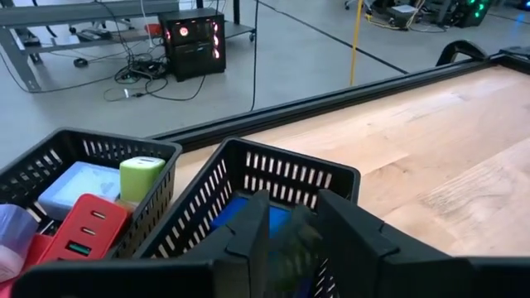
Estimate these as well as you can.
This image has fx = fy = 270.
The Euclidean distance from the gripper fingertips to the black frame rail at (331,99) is 278 mm.
